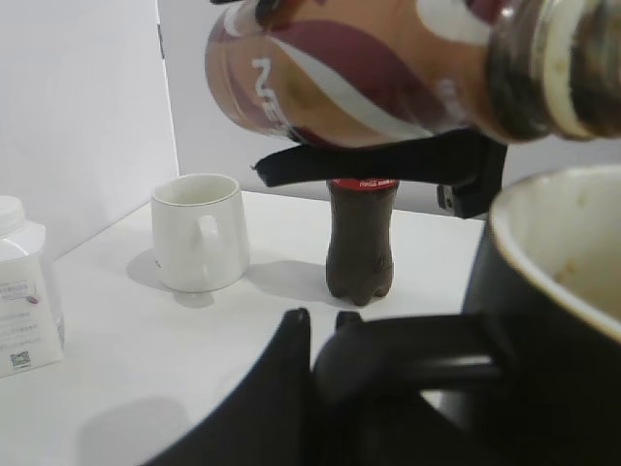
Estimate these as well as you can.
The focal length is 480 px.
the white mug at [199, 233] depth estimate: 42.4 cm.
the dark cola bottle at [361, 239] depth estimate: 41.0 cm.
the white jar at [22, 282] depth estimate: 33.1 cm.
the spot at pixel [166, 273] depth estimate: 45.1 cm.
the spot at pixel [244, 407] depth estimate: 7.6 cm.
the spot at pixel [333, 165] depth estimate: 16.9 cm.
